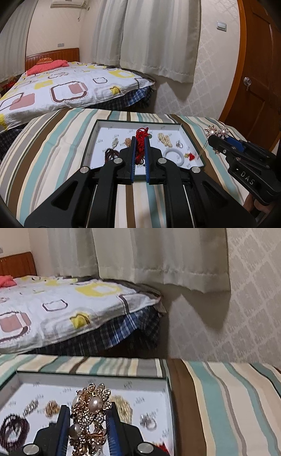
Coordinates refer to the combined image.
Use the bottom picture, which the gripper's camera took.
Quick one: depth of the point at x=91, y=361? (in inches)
20.4 in
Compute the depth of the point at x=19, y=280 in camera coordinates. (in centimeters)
207.7 cm
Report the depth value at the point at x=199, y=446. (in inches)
10.7 in
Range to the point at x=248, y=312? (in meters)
0.749 m
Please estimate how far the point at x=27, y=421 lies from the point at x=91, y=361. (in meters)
0.251 m
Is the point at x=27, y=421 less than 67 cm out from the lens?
yep
